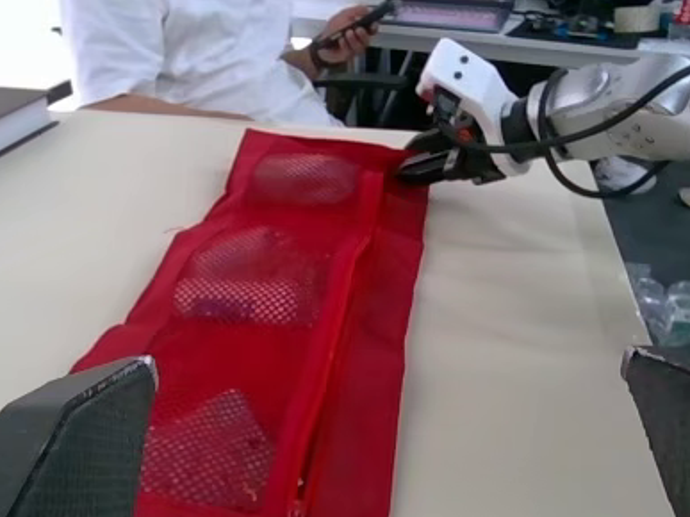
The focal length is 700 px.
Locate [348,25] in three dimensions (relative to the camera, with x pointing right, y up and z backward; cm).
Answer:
(0.6, 41.9, -129.0)

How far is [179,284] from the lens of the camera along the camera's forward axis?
1.406ft

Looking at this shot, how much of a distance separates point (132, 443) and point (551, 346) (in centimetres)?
36.0

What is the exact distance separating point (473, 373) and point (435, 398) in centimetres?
3.2

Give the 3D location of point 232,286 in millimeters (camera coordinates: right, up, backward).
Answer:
(-69, -17, -424)

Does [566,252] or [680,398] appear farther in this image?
[566,252]

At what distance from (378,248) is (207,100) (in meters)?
0.75

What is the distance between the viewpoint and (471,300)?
1.505 feet

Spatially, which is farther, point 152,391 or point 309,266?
point 309,266

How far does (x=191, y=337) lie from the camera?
392mm

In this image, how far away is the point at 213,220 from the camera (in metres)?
0.52

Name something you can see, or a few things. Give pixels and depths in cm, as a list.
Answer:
- white module (468, 79): 52.3 cm

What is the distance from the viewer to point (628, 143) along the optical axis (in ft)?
1.52

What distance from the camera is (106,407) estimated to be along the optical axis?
0.268 feet

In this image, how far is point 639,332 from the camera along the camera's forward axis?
0.43 meters

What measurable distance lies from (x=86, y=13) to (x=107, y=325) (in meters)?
0.77

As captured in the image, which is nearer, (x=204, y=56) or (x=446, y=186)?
(x=446, y=186)

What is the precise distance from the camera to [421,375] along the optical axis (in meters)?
0.39
